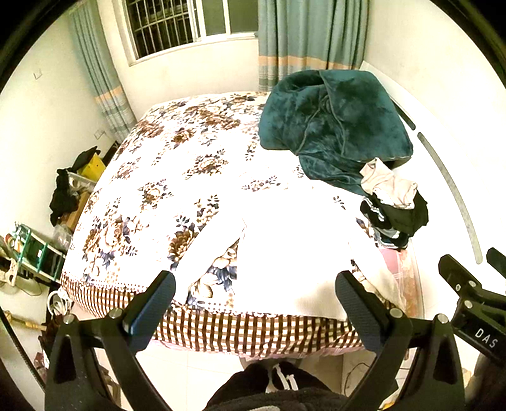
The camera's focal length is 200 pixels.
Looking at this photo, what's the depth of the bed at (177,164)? Around 39.6 in.
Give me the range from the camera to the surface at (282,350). Its depth is about 20.7 in.
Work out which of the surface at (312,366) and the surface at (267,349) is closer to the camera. It looks like the surface at (267,349) is nearer.
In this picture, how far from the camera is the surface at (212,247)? Maybe 28.9 in.
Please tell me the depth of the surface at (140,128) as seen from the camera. I'd estimate 51.7 in.
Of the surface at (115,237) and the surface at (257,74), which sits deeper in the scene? the surface at (257,74)
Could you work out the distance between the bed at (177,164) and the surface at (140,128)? Roughly 29.2 in.
